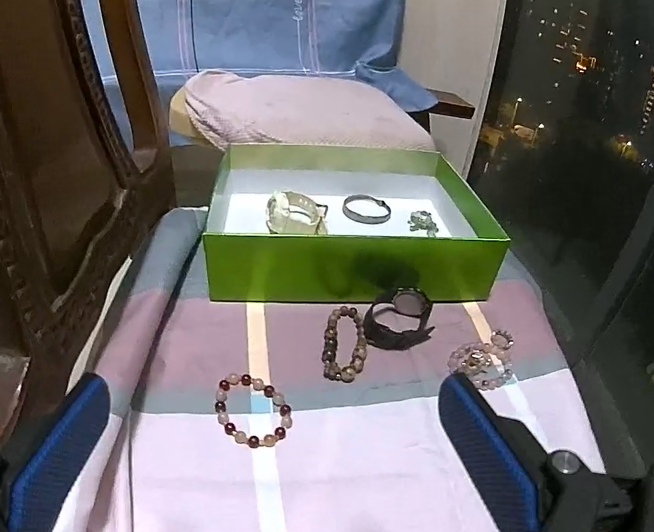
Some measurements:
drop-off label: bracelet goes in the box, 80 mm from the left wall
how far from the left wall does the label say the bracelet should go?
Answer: 80 mm
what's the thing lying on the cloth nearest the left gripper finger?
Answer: a red and tan beaded bracelet
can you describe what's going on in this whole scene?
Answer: an open green box with a white inside sits on a striped pastel cloth, holding a few pieces of jewelry, with beaded bracelets and a dark watch lying in front of it. there's a carved wooden chair on the left, a pink cushion behind, and a dark window with city lights on the right. two gripper fingers with blue pads reach in from the bottom.
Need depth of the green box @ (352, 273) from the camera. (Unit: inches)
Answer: 13.9
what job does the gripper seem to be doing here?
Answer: it looks like it's sorting bracelets and watches into or out of a box.
